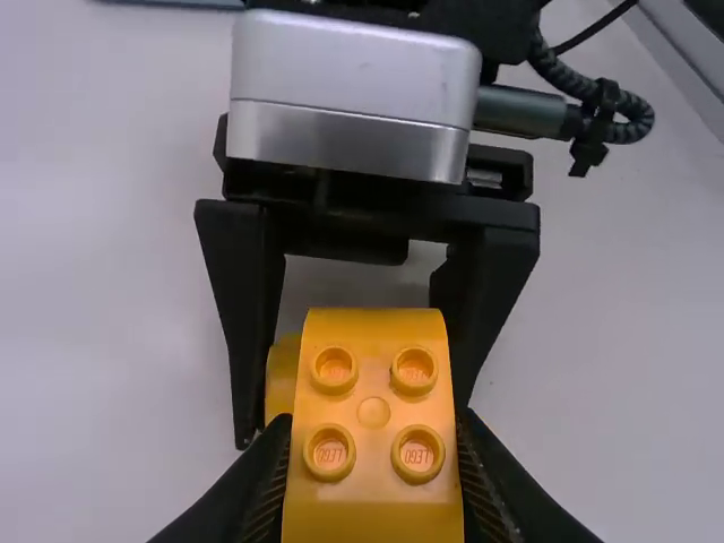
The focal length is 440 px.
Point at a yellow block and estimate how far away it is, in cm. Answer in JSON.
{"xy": [373, 498], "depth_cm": 7.8}
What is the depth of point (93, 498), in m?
0.146
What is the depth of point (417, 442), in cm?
8.4
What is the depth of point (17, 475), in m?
0.148
